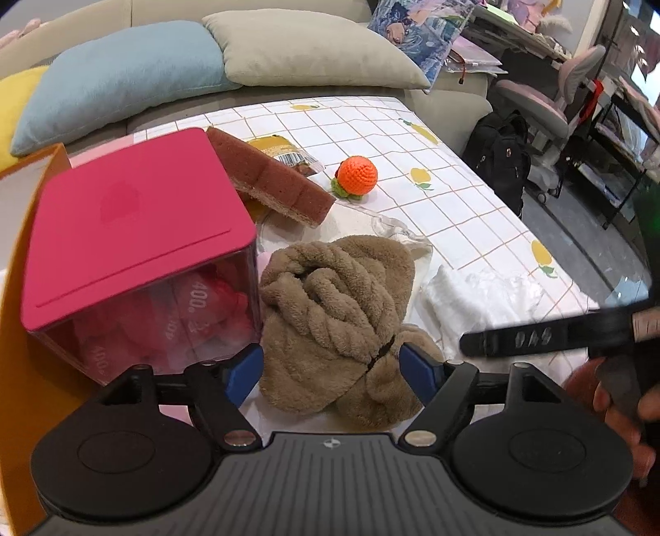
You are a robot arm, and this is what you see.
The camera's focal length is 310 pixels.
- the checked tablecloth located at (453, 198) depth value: 36.6 centimetres
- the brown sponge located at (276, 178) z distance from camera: 22.4 centimetres
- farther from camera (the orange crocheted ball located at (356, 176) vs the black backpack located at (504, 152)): the black backpack
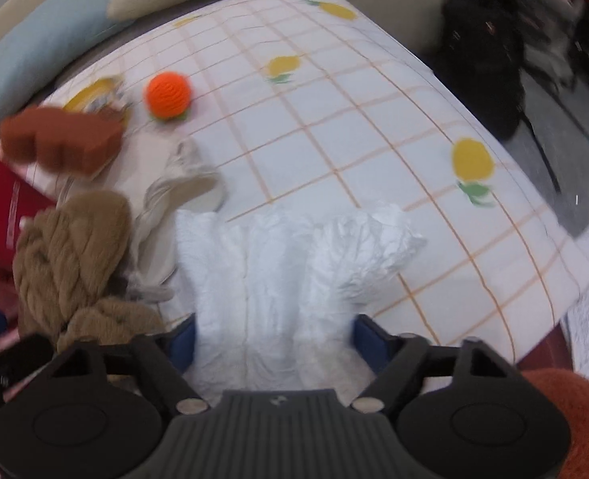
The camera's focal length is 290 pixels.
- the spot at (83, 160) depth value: 18.4 centimetres
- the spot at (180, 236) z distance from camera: 13.8 centimetres
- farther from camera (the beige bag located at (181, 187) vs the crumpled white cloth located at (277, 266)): the beige bag
